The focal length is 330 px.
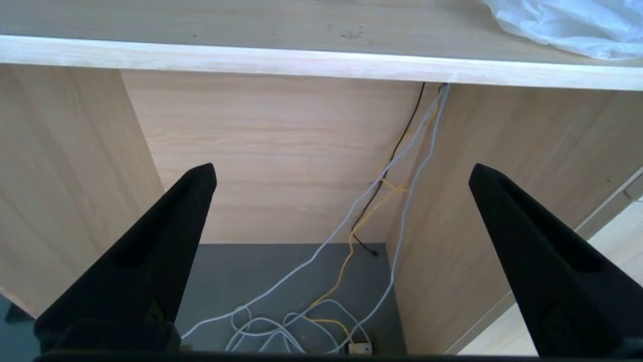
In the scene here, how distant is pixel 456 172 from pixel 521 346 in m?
0.38

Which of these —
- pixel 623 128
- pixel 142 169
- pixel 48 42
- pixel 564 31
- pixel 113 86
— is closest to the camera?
pixel 48 42

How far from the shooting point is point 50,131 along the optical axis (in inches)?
20.19

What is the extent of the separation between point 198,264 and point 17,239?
67.2 centimetres

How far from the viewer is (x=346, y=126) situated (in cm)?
82.4

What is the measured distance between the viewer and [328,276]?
1.10m

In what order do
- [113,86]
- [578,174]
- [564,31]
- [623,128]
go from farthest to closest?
[113,86] → [578,174] → [623,128] → [564,31]

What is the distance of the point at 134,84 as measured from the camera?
2.332 feet

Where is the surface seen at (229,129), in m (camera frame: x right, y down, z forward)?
(-0.223, -0.149, 0.814)

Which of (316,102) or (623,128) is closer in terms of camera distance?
(623,128)

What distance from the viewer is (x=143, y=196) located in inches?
31.72

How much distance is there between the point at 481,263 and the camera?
635mm

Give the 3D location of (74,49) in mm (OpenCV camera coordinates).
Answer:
(-159, -91, 214)

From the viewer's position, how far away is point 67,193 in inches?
21.92

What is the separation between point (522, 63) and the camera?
23.5 centimetres

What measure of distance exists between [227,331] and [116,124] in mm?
647

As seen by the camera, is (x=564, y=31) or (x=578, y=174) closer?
(x=564, y=31)

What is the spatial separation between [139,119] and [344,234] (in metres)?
0.70

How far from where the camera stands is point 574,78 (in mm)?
246

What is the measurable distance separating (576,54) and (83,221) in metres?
0.73

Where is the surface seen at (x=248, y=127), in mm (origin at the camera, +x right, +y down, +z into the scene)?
(-176, -153, 812)

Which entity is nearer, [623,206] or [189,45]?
[189,45]

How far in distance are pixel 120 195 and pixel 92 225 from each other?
0.321ft
